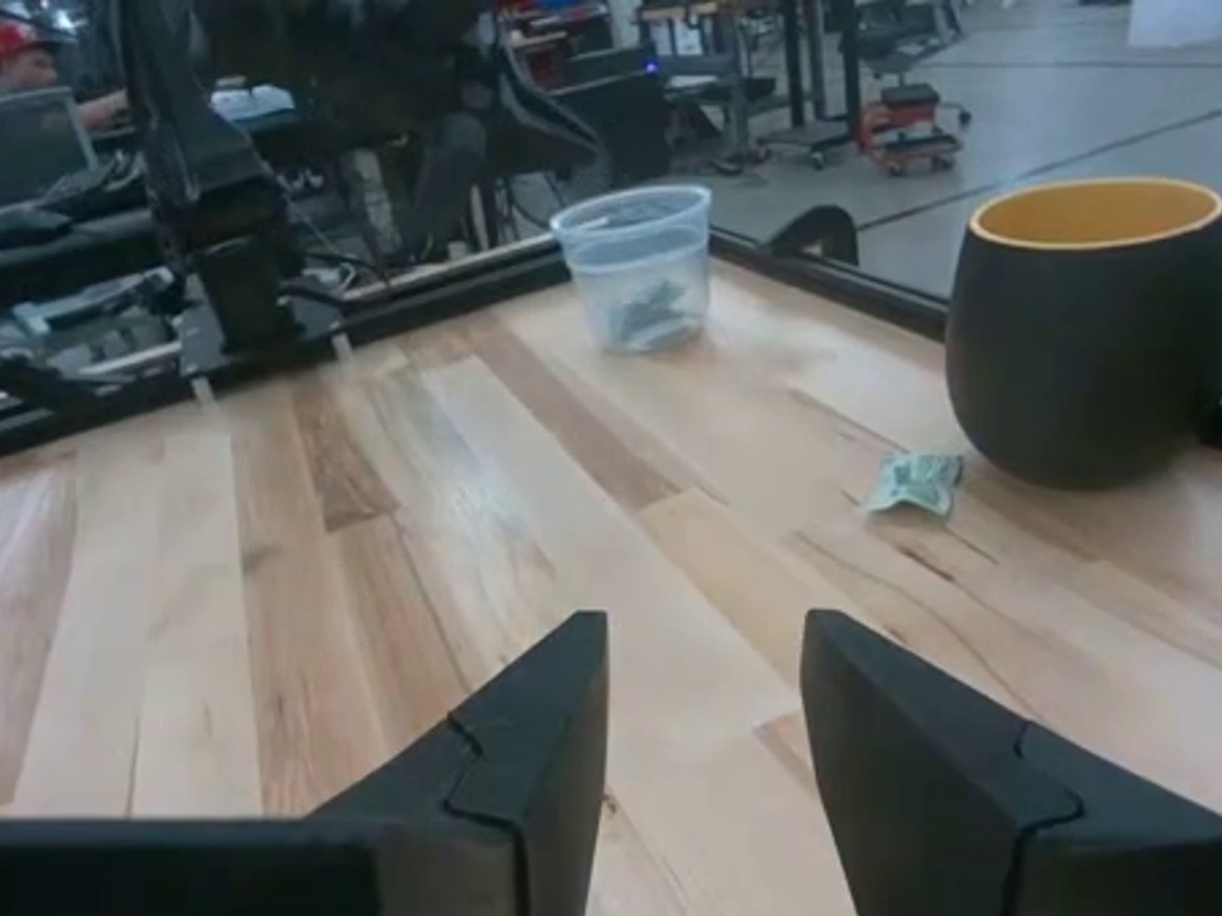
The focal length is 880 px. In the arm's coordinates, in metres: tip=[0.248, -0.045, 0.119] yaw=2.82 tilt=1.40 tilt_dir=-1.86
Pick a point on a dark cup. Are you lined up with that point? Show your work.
Dark cup: pixel (1093, 294)
Going straight down, the gripper lands: below the image
Gap right in the image ≈ 0.148 m
Gap up in the image ≈ 0.217 m
Image right, in the arm's axes = (cos(yaw), sin(yaw)) = (cos(2.82), sin(2.82)) = (-0.949, 0.316)
Image up, in the arm's axes = (-sin(yaw), cos(yaw)) = (-0.316, -0.949)
Move = gap right × image right + gap up × image up = 0.148 × (-0.949, 0.316) + 0.217 × (-0.316, -0.949) = (-0.209, -0.159) m
Goal = tip + move = (0.248, -0.045) + (-0.209, -0.159) = (0.039, -0.204) m
Distance to move = √((-0.209)² + (-0.159)²) = 0.263 m
Lined up (within 0.02 m)? 0.263 ≥ 0.02, so no
